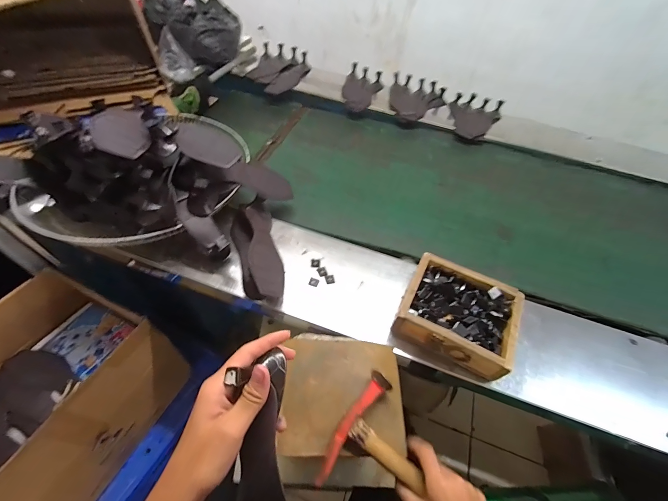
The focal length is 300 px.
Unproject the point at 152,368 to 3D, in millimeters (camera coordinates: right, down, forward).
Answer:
(-444, 290, 736)

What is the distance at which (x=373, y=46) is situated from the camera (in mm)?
1718

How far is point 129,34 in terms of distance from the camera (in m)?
1.005

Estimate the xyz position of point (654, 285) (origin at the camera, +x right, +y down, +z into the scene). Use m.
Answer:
(0.682, 0.075, 0.639)

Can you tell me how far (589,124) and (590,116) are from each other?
7.1 cm

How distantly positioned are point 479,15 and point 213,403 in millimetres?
2030

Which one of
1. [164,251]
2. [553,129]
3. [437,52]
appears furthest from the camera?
[437,52]

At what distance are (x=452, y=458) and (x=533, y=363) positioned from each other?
880mm

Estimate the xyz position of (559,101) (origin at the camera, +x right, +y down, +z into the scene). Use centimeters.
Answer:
(132.4, -87.3, 175.9)

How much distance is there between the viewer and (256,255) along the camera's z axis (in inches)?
21.20

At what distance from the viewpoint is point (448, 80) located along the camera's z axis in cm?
166.3

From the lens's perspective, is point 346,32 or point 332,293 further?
point 346,32

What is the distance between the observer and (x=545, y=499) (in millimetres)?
584

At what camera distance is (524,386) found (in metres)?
0.486

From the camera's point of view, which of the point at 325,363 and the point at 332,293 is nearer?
the point at 325,363

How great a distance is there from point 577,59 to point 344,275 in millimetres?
2196

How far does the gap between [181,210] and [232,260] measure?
0.128 metres

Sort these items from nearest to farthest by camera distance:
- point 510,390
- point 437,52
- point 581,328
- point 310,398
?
point 310,398 → point 510,390 → point 581,328 → point 437,52

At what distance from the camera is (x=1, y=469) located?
0.479 meters

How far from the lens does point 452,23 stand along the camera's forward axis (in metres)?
1.574

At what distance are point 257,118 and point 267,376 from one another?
41.29 inches

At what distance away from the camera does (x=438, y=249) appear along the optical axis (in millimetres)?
698
